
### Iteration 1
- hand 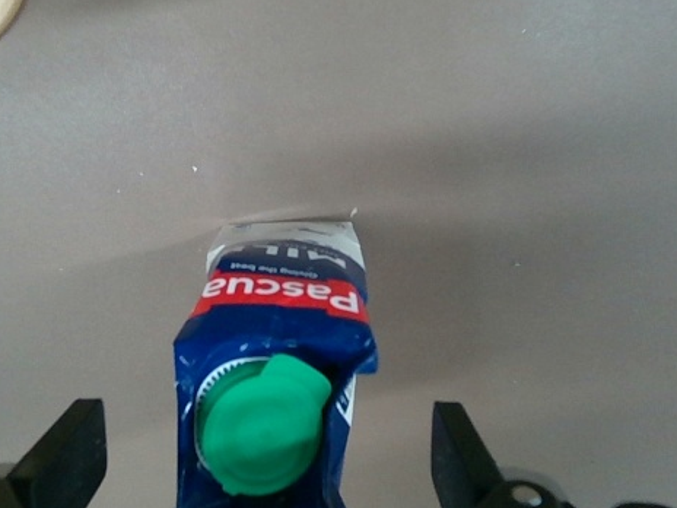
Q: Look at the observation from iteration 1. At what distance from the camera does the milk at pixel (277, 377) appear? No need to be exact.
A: It's roughly 14 centimeters from the lens.
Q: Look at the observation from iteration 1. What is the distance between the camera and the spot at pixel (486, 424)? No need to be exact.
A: Somewhere near 37 centimeters.

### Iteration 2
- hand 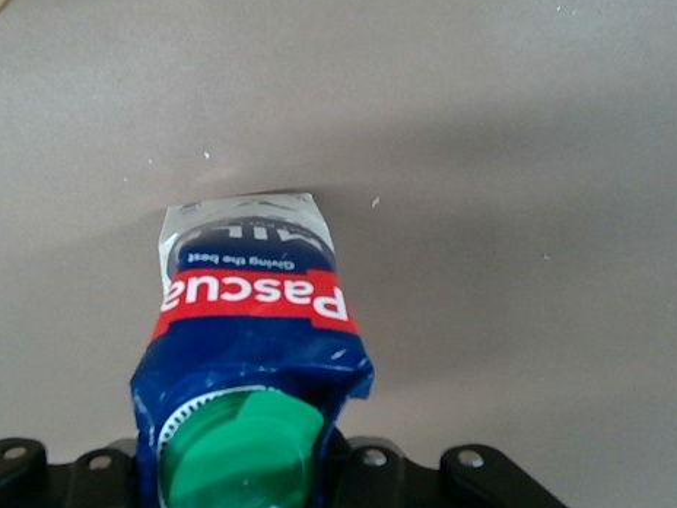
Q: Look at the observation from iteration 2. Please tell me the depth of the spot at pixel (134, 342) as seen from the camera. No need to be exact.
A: That's 32 centimeters.

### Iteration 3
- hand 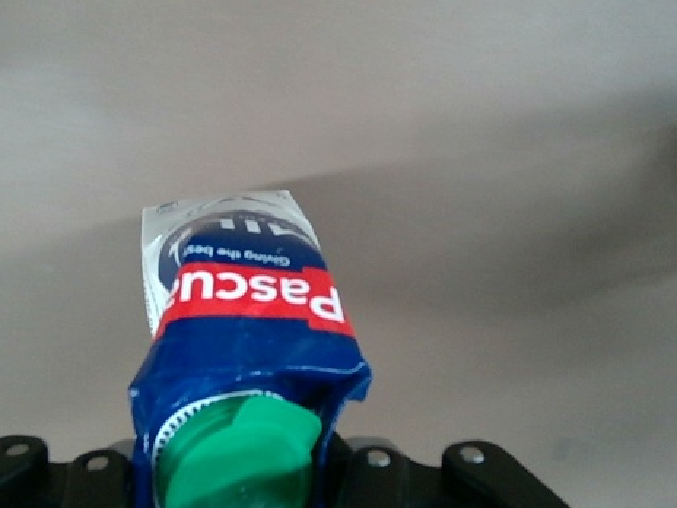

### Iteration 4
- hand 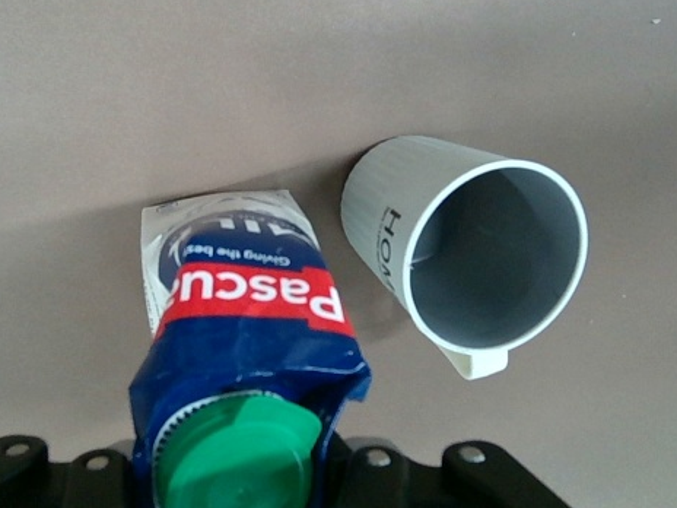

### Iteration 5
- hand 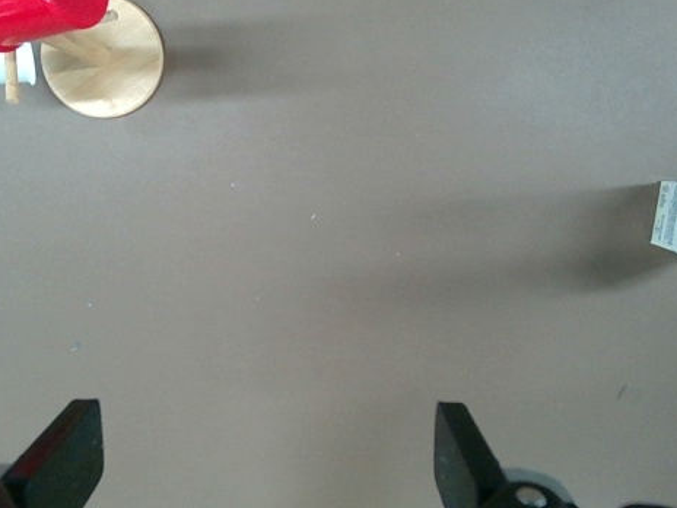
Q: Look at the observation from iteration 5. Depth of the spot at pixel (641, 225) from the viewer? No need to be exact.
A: It's roughly 65 centimeters from the lens.
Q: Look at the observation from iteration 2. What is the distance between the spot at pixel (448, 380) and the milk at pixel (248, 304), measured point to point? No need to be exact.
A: It comes to 23 centimeters.
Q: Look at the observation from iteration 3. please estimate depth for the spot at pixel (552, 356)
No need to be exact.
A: Estimated at 45 centimeters.
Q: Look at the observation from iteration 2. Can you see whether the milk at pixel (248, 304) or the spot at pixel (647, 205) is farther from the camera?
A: I think the spot at pixel (647, 205).
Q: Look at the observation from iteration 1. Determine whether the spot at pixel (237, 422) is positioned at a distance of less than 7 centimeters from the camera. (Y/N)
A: N
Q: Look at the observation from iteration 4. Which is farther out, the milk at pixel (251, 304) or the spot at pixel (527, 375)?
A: The more distant is the spot at pixel (527, 375).
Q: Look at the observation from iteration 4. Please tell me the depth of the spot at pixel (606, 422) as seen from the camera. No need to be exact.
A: The depth is 42 centimeters.
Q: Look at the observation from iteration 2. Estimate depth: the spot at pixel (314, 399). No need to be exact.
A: Around 12 centimeters.
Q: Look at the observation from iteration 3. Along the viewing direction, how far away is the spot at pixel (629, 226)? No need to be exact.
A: It's 43 centimeters away.
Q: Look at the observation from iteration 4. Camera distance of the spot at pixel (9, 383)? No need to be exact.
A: That's 29 centimeters.
